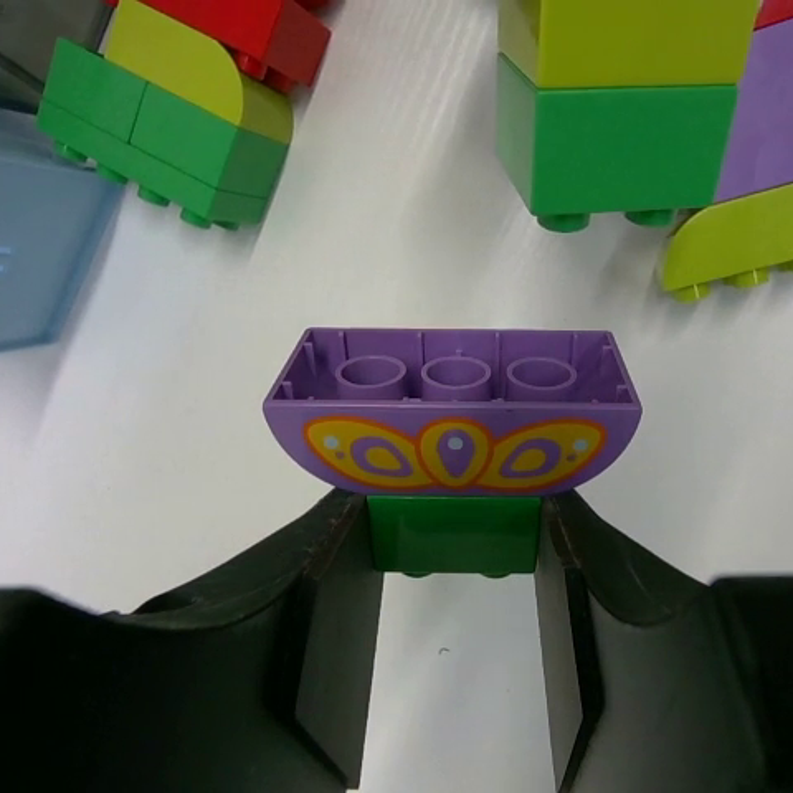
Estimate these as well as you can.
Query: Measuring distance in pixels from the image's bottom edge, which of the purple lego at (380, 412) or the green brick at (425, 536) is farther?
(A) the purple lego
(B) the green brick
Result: A
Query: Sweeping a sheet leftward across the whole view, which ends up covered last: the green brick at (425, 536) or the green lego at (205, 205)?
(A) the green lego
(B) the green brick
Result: A
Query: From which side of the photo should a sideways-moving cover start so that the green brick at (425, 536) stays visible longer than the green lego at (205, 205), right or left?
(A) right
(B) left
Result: B
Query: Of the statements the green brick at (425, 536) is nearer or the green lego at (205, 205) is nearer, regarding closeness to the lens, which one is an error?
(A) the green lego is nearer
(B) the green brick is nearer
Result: A
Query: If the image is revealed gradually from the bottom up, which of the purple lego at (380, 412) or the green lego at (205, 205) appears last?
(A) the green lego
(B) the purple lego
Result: A
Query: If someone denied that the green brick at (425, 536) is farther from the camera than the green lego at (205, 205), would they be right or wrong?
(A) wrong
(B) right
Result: B
